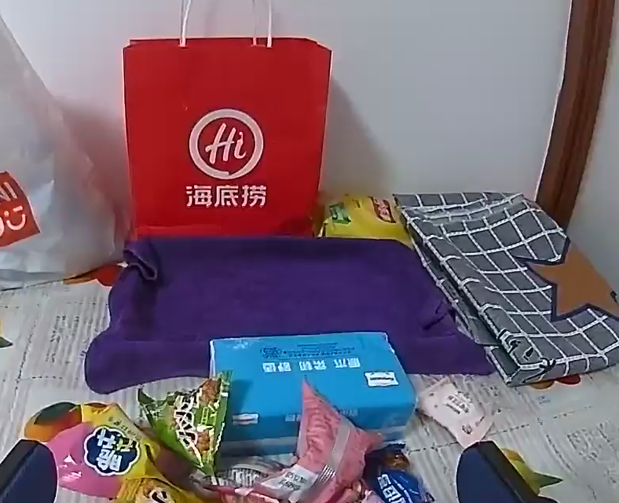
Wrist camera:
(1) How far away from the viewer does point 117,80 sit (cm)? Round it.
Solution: 57 centimeters from the camera.
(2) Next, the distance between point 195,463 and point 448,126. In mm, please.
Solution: My estimate is 621 millimeters.
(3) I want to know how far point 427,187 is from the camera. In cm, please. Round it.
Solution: 77 centimeters, roughly.
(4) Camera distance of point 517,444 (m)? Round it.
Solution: It's roughly 0.39 meters from the lens.
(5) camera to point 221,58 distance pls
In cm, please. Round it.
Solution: I'd estimate 48 centimeters.
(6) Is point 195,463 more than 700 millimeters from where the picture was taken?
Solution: No.
